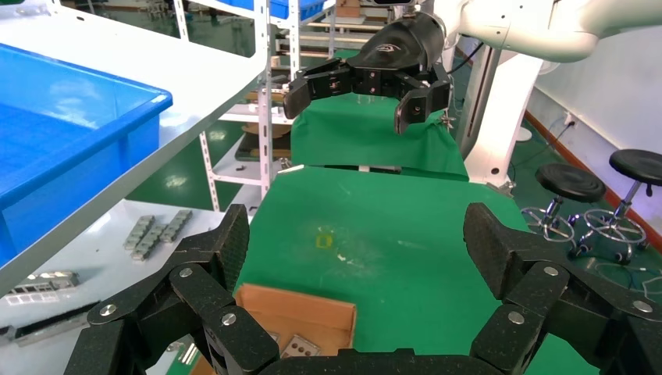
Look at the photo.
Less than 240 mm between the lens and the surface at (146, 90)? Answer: No
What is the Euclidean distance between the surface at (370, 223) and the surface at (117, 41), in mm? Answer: 604 mm
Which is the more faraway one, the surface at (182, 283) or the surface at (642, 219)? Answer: The surface at (642, 219)
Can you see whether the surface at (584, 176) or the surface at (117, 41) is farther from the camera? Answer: The surface at (584, 176)
